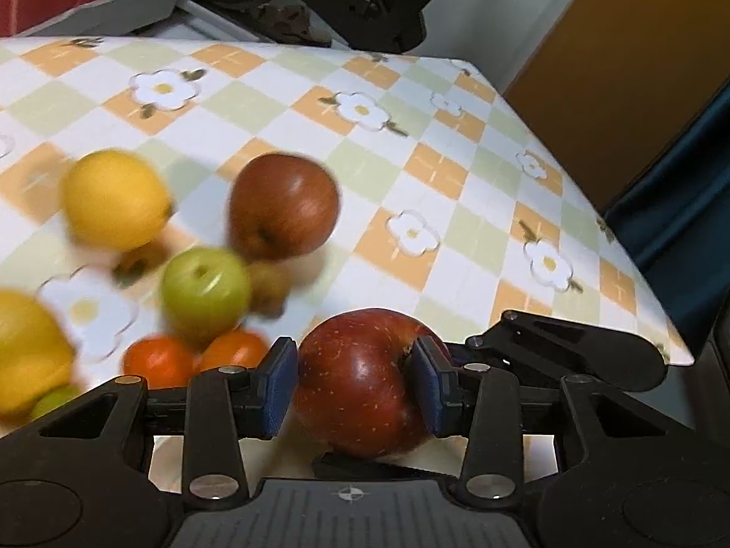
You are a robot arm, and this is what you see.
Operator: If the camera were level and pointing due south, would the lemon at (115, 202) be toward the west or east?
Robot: east
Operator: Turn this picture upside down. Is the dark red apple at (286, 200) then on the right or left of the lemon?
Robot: left
